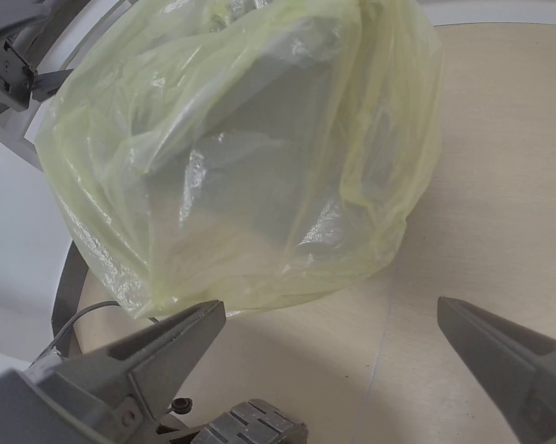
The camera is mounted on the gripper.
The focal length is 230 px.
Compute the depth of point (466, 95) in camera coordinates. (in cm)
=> about 23.4 centimeters
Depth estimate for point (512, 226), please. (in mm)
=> about 165 millimeters
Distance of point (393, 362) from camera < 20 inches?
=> yes
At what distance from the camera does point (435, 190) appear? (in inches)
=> about 9.1 inches
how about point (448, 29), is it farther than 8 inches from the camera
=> yes
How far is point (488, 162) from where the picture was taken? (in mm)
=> about 197 millimeters
